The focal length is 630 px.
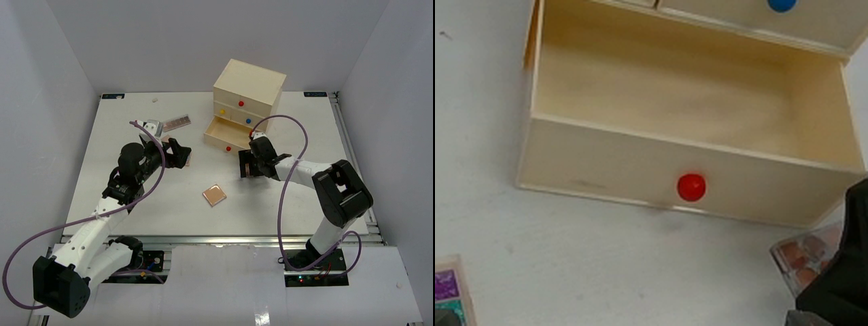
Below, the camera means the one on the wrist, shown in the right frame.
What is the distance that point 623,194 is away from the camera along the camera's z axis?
43.5 cm

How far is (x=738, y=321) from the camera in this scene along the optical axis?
0.415 metres

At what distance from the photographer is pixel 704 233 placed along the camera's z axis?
1.471 feet

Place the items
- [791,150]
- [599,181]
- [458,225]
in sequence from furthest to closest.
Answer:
[791,150]
[599,181]
[458,225]

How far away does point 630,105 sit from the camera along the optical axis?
1.605 ft

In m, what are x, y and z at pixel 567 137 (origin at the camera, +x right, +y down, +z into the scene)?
(-0.050, -0.014, 0.381)

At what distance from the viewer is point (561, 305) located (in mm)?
384

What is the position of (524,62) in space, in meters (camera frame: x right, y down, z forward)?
(-0.094, -0.073, 0.480)

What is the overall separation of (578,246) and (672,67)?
18.3 centimetres

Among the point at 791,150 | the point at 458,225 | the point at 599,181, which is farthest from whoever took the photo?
the point at 791,150

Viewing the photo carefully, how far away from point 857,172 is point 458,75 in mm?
284

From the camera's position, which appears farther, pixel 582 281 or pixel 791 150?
pixel 791 150

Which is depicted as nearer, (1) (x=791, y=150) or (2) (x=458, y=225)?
(2) (x=458, y=225)

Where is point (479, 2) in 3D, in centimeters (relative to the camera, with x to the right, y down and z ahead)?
(-13.3, -12.2, 50.6)

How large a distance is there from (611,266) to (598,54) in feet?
0.591

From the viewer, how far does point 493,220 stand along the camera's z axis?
0.404 m

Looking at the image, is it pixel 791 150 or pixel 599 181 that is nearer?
pixel 599 181

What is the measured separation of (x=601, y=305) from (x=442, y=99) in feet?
0.598

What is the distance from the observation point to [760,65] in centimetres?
55.3

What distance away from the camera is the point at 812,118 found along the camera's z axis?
501 millimetres

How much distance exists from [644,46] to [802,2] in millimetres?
138

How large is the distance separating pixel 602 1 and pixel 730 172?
0.139 metres

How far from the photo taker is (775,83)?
0.549m
